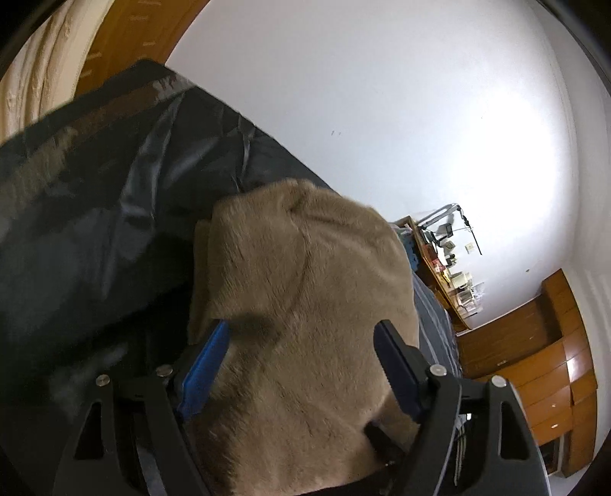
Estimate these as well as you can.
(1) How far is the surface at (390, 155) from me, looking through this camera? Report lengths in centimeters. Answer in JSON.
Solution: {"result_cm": 154}
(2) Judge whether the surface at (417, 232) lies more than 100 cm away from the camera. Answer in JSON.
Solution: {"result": true}
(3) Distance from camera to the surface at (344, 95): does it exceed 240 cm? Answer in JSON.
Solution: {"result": false}
